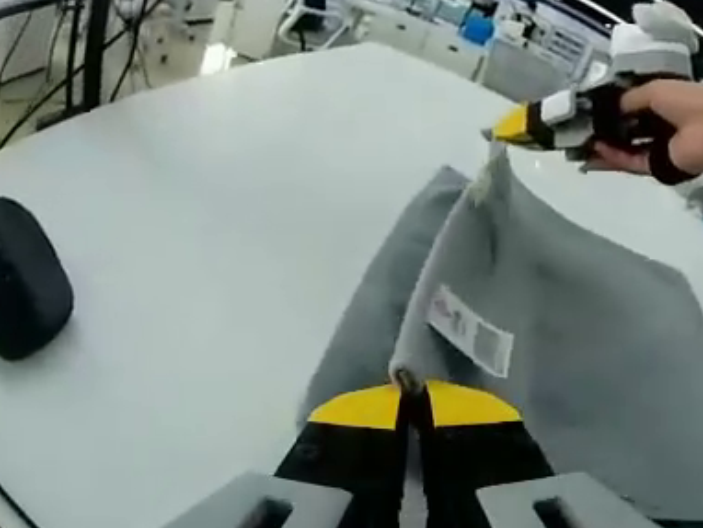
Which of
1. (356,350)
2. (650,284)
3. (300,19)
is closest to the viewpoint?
(356,350)

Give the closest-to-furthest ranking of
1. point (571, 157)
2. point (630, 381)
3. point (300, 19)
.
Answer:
point (630, 381) < point (571, 157) < point (300, 19)

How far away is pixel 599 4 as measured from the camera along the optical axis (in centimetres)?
425.4

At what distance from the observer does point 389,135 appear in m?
0.45

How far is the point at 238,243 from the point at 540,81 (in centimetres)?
260.2

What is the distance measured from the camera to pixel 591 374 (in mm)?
227

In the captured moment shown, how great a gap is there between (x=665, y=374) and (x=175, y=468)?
0.35 m

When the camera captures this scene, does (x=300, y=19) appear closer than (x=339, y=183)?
No

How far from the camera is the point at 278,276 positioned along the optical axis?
0.740 feet

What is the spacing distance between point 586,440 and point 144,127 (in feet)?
1.33

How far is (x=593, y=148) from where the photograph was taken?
24.6 cm

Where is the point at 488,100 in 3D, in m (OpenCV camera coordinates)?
(0.325, -0.396, 0.844)

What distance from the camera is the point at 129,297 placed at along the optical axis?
0.587 ft

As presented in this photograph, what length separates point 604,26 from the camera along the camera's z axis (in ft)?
14.57

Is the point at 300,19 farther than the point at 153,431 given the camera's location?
Yes

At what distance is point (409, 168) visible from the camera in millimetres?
392

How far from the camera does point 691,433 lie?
193mm

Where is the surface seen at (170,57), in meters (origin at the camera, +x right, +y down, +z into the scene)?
(-1.488, -1.485, 2.486)

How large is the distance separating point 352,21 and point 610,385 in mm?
3035

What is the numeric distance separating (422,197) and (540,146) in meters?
0.12

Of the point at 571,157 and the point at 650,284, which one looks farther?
the point at 650,284

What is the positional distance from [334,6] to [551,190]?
2406 mm

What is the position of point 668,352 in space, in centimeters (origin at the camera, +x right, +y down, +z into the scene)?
(28.3, 9.6, 26.6)
